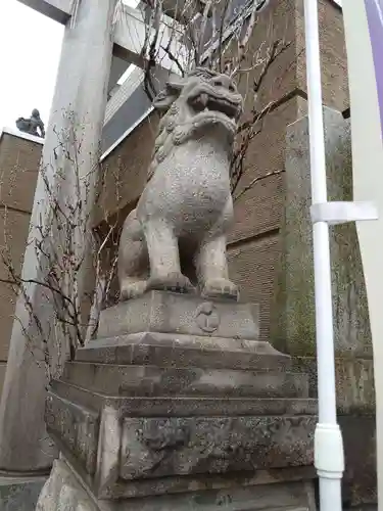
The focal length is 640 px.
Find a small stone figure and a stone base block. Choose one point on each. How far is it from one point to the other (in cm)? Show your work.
Small stone figure: at (186, 193), depth ≈ 259.6 cm
Stone base block: at (182, 318), depth ≈ 246.8 cm
Gap in the image plane ≈ 49.1 cm
Depth gap = 259.6 - 246.8 = 12.8 cm
Distance = √(gap in the image plane² + depth gap²) = √(49.1² + 12.8²) = 50.7 cm
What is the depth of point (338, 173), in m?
3.047
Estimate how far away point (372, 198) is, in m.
2.026
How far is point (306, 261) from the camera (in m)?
2.983
